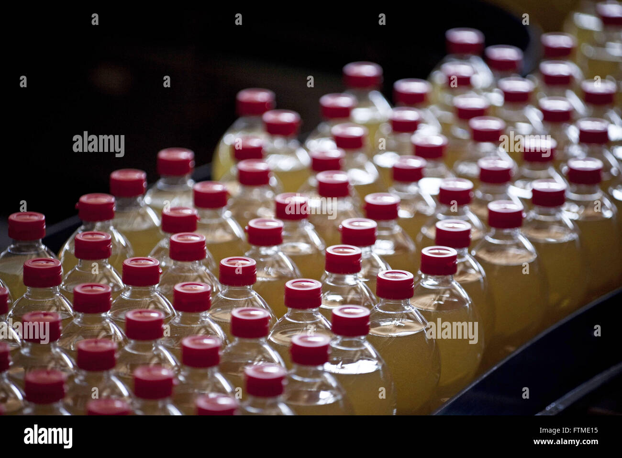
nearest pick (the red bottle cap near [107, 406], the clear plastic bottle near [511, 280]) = red bottle cap
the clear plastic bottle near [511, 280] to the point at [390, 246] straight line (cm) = 14
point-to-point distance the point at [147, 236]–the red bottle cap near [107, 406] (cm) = 47
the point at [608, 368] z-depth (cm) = 154
